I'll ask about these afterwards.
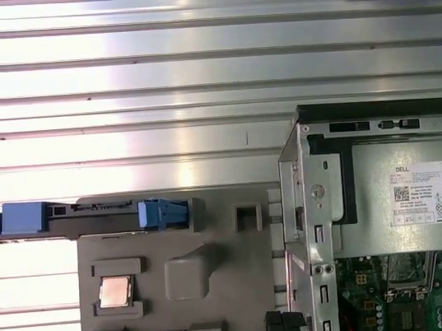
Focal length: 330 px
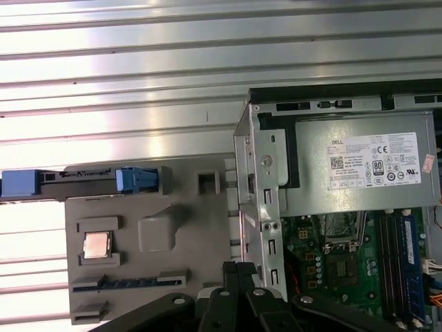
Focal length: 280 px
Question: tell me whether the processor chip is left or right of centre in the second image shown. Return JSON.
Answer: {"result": "left"}

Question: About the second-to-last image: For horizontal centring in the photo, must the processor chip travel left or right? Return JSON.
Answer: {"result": "right"}

